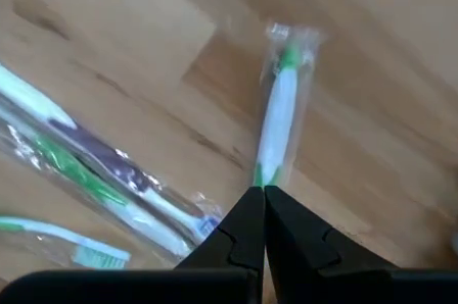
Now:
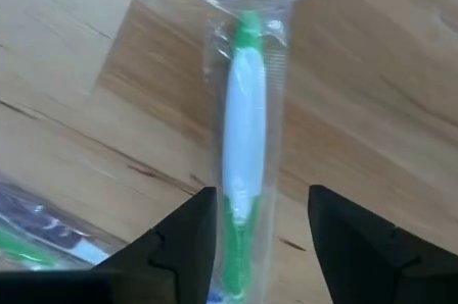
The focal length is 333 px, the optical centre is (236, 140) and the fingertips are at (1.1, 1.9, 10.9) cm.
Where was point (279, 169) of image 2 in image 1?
[296, 150]
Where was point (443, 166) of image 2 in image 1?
[401, 158]
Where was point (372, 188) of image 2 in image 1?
[354, 169]
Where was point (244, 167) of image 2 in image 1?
[274, 148]
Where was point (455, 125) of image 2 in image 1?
[411, 132]
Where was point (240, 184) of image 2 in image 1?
[269, 158]
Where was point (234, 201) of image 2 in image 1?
[264, 167]
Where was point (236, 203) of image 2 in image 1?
[265, 169]
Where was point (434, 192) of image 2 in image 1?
[394, 175]
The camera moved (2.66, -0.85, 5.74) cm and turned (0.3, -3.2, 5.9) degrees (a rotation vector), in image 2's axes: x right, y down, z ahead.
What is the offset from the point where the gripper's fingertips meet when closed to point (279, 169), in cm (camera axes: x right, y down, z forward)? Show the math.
In image 1: (296, 150)
Lens distortion: small
Corrected for the turn = (296, 150) rotated by (-0.3, 3.2, -5.9) degrees = (316, 145)
Disparity in x = 316 - 279 = 37 px
Pixels from centre = 316 - 236 = 80 px
Depth = (focal length × move right - pixels from centre × move ahead) / disparity = (333 × 2.66 - 80 × 5.74) / 37 = (885.78 - 459.2) / 37 = 426.58 / 37 = 11.5 cm
Right of the camera = (x - centre x) × depth / focal length = (279 - 236) × 11.5 / 333 = 1.5 cm
Down from the camera = (y - centre y) × depth / focal length = (169 - 140) × 11.5 / 333 = 1.0 cm
From the fingertips = (right, down, depth) - fingertips = (1.5, 1.0, 11.5) - (1.1, 1.9, 10.9) = (0.4, -0.9, 0.6) cm
Would closing now pinch that exact spot? maybe
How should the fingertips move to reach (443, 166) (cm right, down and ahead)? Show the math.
In image 1: (401, 158)
Lens distortion: small
Corrected for the turn = (401, 158) rotated by (-0.3, 3.2, -5.9) degrees = (426, 142)
Disparity in y = 142 - 166 = -24 px
Pixels from centre = 142 - 140 = 2 px
Depth = (focal length × move down - pixels from centre × move ahead) / disparity = (333 × (-0.85) - 2 × 5.74) / (-24) = (-283.05 - 11.48) / (-24) = -294.53 / (-24) = 12.3 cm
Right of the camera = (x - centre x) × depth / focal length = (443 - 236) × 12.3 / 333 = 7.6 cm
Down from the camera = (y - centre y) × depth / focal length = (166 - 140) × 12.3 / 333 = 1.0 cm
From the fingertips = (right, down, depth) - fingertips = (7.6, 1.0, 12.3) - (1.1, 1.9, 10.9) = (6.5, -0.9, 1.4) cm
Would closing now pinch that exact spot? no
